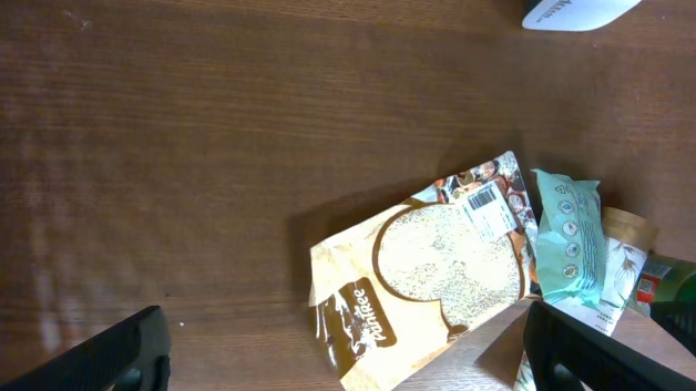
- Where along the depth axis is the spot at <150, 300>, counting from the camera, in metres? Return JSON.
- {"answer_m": 0.308}
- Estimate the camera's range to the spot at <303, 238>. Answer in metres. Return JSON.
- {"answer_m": 0.325}
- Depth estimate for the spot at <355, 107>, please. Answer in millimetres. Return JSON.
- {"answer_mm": 326}
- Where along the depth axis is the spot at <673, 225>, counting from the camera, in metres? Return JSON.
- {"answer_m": 0.382}
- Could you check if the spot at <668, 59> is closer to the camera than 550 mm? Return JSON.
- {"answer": true}
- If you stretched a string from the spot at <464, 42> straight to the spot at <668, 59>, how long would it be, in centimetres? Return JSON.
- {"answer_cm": 22.7}
